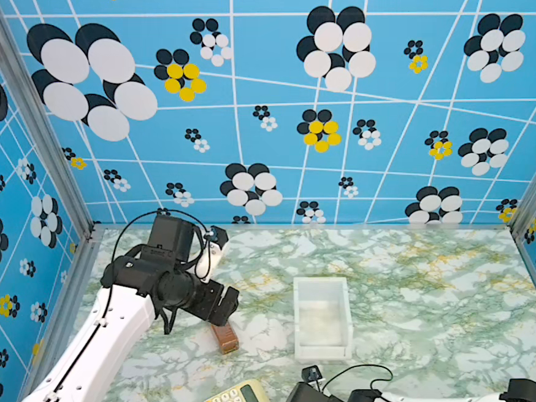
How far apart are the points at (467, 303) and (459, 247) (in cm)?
17.9
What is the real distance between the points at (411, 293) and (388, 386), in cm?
25.7
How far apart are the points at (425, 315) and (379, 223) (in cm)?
32.3
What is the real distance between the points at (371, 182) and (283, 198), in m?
0.234
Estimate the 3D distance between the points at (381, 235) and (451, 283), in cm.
22.0
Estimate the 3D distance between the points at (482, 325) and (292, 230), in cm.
52.6
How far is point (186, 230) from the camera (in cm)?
65.4
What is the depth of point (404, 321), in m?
1.040
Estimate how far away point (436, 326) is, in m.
1.027
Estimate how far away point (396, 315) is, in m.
1.050
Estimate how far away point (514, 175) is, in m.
1.137
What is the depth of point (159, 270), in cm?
57.0
